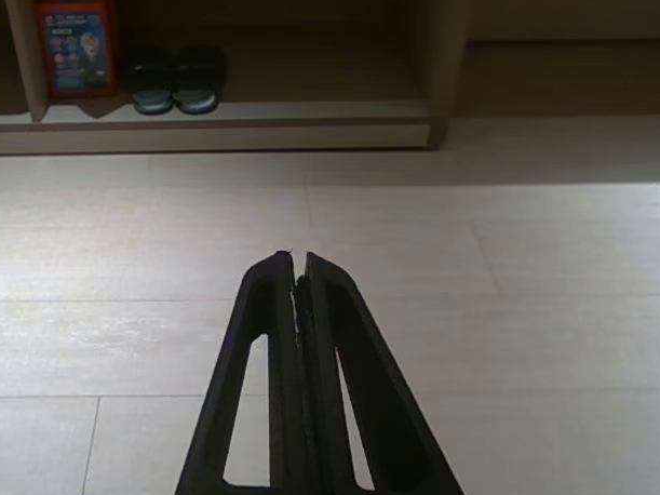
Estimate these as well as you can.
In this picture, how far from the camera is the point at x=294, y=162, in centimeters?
143.6 centimeters

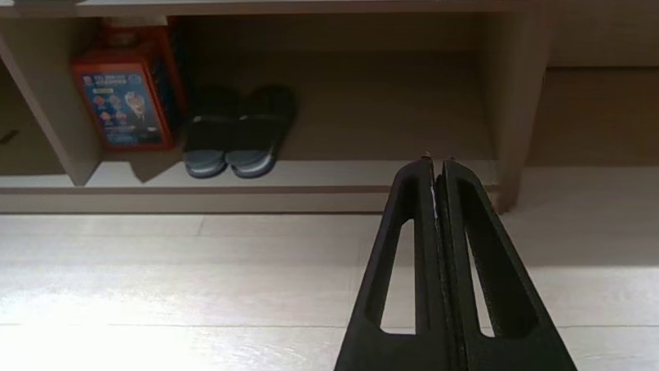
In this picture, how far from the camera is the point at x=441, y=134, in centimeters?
106.9 centimeters

